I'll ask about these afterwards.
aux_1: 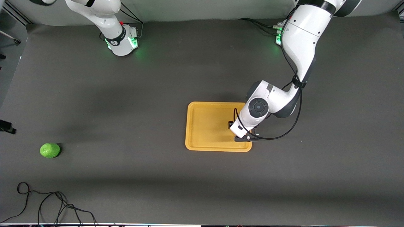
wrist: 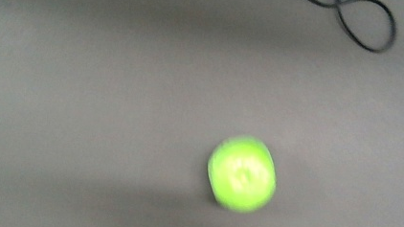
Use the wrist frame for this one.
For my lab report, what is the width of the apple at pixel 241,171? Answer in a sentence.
I'd estimate 6.3 centimeters.
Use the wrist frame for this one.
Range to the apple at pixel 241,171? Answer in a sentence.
It's about 34.3 centimeters away.
